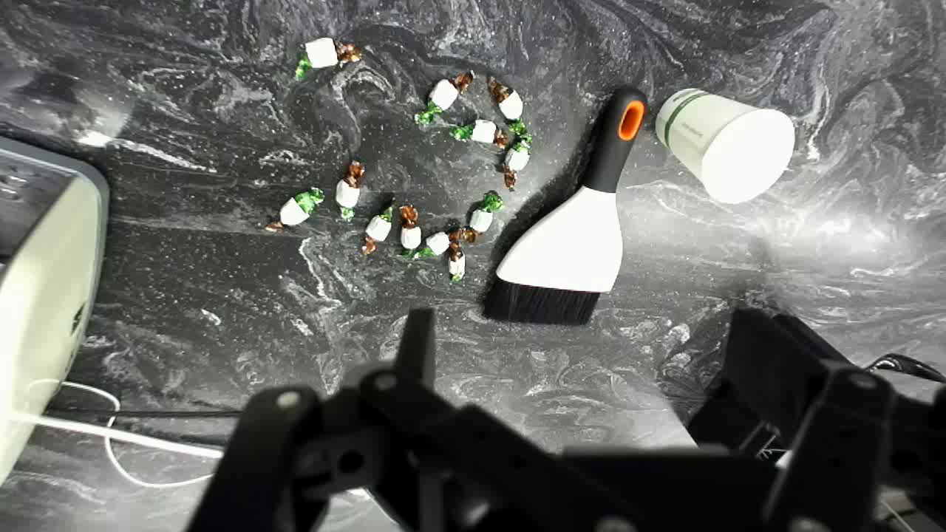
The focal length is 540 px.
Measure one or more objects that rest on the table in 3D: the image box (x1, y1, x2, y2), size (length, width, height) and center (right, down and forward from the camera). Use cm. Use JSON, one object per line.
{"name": "white paper cup", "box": [656, 89, 795, 203], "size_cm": [8.7, 7.4, 11.6], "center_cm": [22.8, -12.6, 51.4]}
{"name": "wrapped candy", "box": [487, 77, 523, 120], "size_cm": [3.7, 1.9, 1.6], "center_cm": [2.8, -15.4, 49.6]}
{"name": "wrapped candy", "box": [265, 187, 324, 232], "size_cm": [6.1, 1.9, 1.5], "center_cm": [-16.7, -5.2, 50.9]}
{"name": "wrapped candy", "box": [336, 160, 365, 221], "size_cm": [5.8, 2.0, 1.5], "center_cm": [-11.8, -7.0, 51.2]}
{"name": "wrapped candy", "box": [503, 134, 531, 191], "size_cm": [5.2, 2.0, 1.5], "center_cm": [4.0, -10.6, 53.4]}
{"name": "wrapped candy", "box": [399, 205, 421, 253], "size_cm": [3.9, 1.9, 1.5], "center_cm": [-6.4, -3.9, 55.0]}
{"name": "wrapped candy", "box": [470, 191, 503, 233], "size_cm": [4.1, 1.9, 1.5], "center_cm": [1.3, -5.7, 56.0]}
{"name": "white hand brush", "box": [484, 86, 646, 324], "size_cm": [28.0, 13.0, 3.3], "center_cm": [11.2, -5.2, 58.3]}

